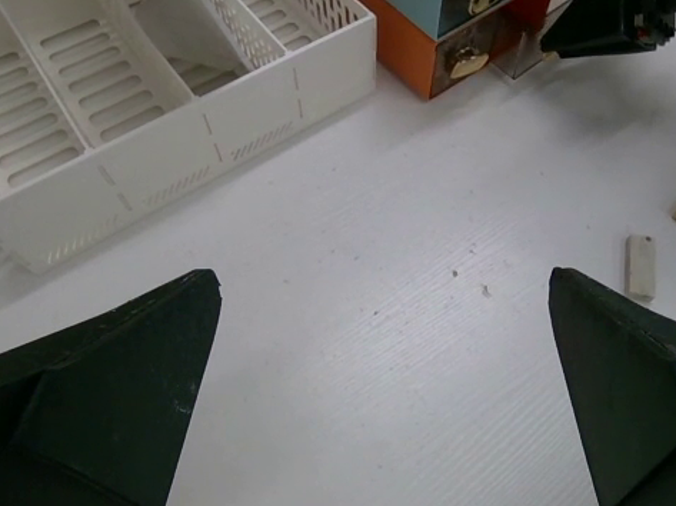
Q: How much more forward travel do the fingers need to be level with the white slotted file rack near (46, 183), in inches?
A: 6.6 inches.
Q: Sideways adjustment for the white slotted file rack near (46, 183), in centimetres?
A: Left 22.8 centimetres.
